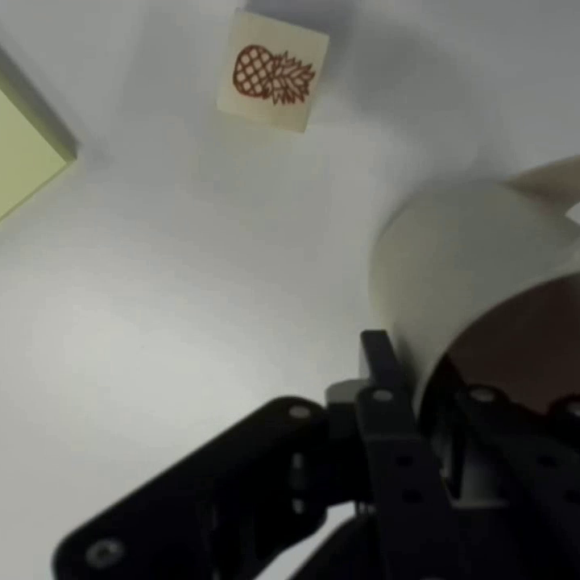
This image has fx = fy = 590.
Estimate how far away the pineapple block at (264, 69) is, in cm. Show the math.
Physical span ≈ 2.9 cm
Opposite edges: (225, 59), (317, 84)
Span in pixels = √((317 − 225)² + (84 − 59)²) = 95 px
Depth = focal length × physical span ÷ span in pixels = 590 × 2.9 ÷ 95 = 18.0 cm
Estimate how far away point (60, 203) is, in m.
0.23
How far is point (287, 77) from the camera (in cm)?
18.3
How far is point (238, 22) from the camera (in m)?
0.18
